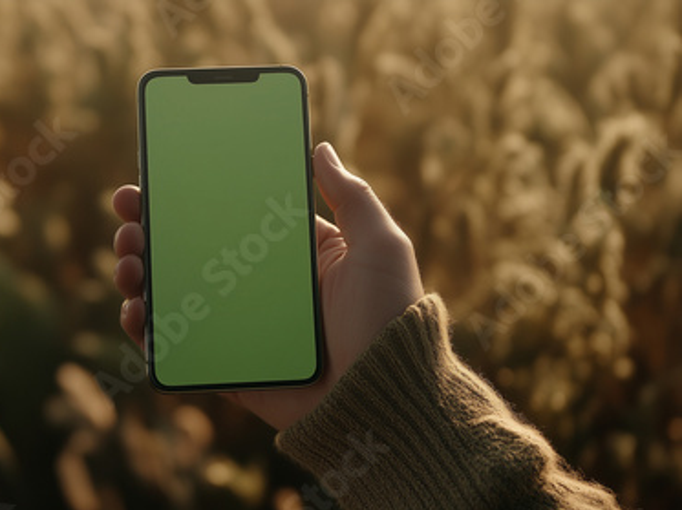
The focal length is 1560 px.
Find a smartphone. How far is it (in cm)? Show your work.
Location: (229, 231)
Edge pixels: (222, 70), (236, 388)
Size in the image = √((236 - 222)² + (388 - 70)²) = 318 px
True size ≈ 14.7 cm
Distance = focal length × true size / size in the image = 1560 × 14.7 / 318 = 72.1 cm
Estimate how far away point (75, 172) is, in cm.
81.8
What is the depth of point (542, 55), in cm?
88.2
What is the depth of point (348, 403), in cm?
67.5
